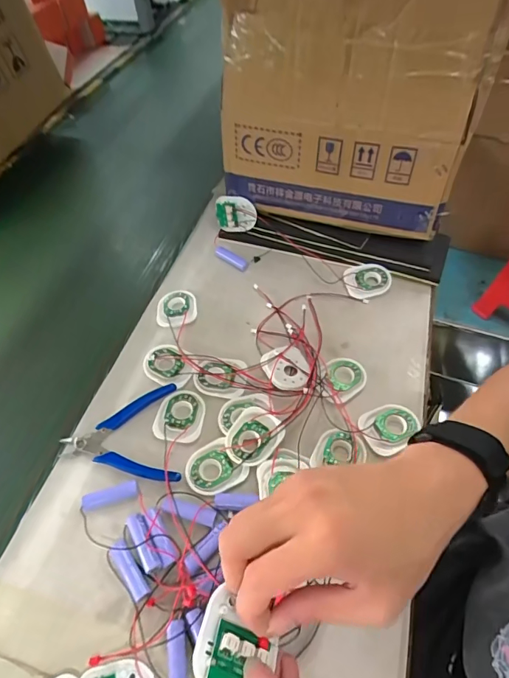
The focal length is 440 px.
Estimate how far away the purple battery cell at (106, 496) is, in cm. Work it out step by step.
Edges: (80, 505), (138, 487)
Actual size across the line of sight: about 5.6 cm
Apparent size = sqrt((138 - 80)^2 + (505 - 487)^2) = 61 px
Depth = focal length * actual size / apparent size = 440 * 5.6 / 61 = 40.4 cm
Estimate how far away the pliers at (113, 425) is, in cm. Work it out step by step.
Edges: (60, 443), (175, 384)
Actual size across the line of sight: about 13.2 cm
Apparent size = sqrt((175 - 60)^2 + (443 - 384)^2) = 129 px
Depth = focal length * actual size / apparent size = 440 * 13.2 / 129 = 45.0 cm
